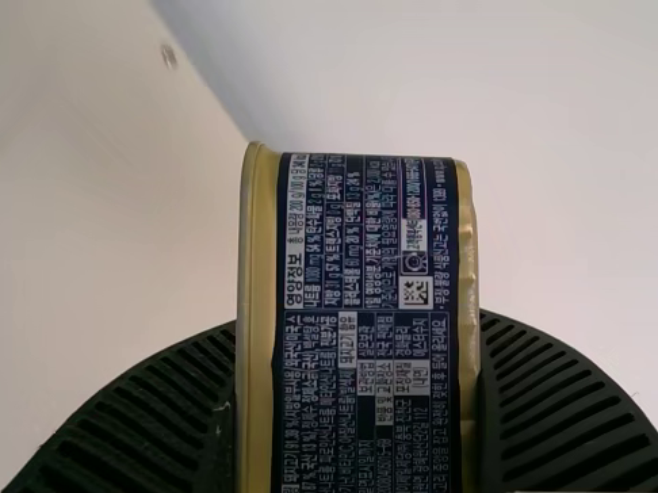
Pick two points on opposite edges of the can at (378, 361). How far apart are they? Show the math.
True size ≈ 4.7 cm
Edge pixels: (237, 359), (478, 363)
Size in the image = √((478 − 237)² + (363 − 359)²) = 241 px
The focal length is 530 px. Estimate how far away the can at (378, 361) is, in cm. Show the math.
Distance = focal length × true size / size in the image = 530 × 4.7 / 241 = 10.3 cm
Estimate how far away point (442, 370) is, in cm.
10.4
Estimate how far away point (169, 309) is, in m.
0.44
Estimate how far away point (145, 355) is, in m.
0.42
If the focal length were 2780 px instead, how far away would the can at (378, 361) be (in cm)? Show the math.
Distance = focal length × true size / size in the image = 2780 × 4.7 / 241 = 54.2 cm
